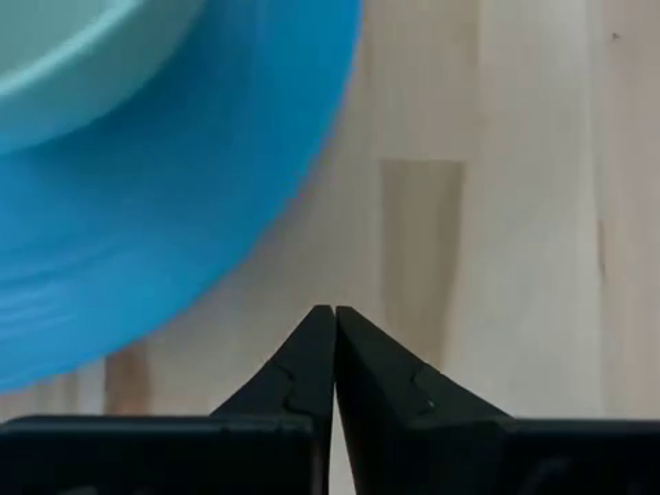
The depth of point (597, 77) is 6.7 in.
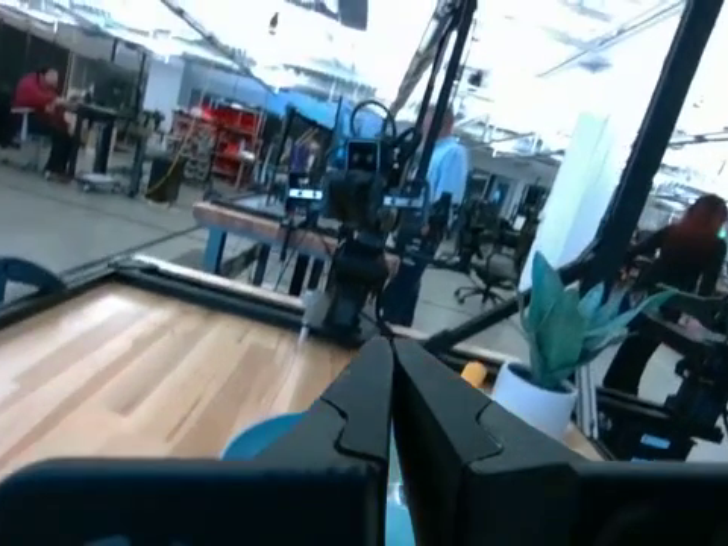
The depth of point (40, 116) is 180.0 in.
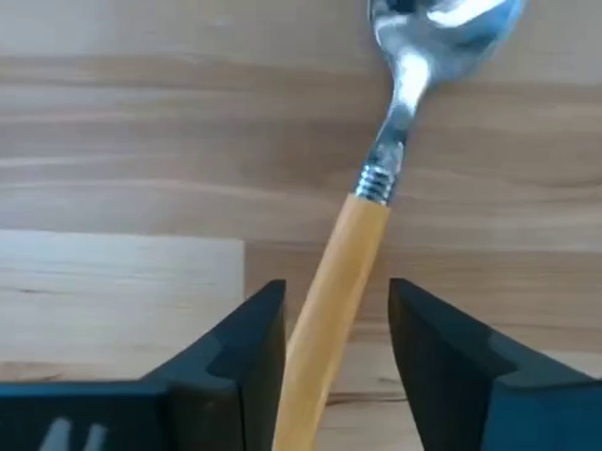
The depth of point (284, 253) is 4.9 in.
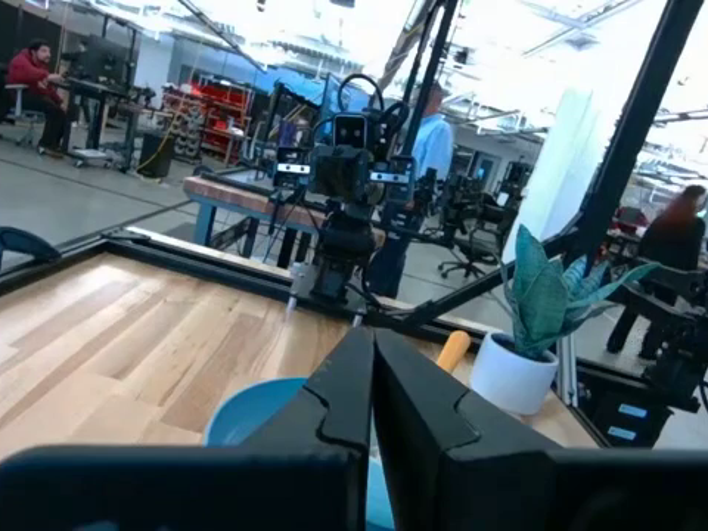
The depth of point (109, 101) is 187.3 in.
